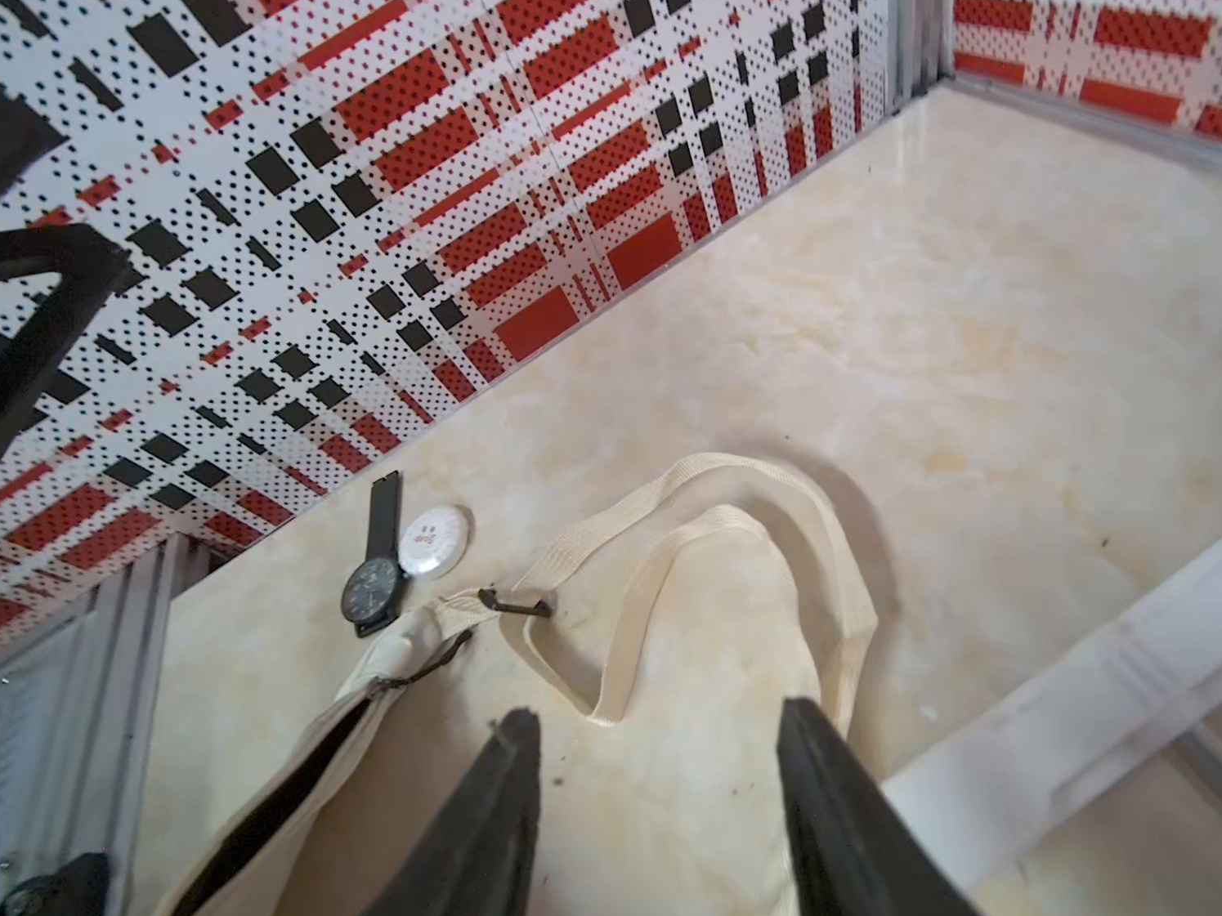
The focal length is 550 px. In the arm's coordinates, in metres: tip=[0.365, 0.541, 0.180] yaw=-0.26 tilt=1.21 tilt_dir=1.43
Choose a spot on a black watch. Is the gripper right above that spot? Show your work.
Black watch: at (373, 593)
Spot straight below the gripper: (782, 867)
Offset right in the picture ≈ -0.226 m
Offset up in the picture ≈ 0.130 m
Picture right, in the arm's axes = (cos(yaw), sin(yaw)) = (cos(-0.26), sin(-0.26)) = (0.966, -0.257)
Picture up, in the arm's axes = (-sin(yaw), cos(yaw)) = (0.257, 0.966)
Move = offset right × picture right + offset up × picture up = -0.226 × (0.966, -0.257) + 0.130 × (0.257, 0.966) = (-0.185, 0.184) m
New position = tip + move = (0.365, 0.541) + (-0.185, 0.184) = (0.180, 0.725) m
Distance to move = √((-0.185)² + 0.184²) = 0.261 m
Lined up (within 0.02 m)? 0.261 ≥ 0.02, so no
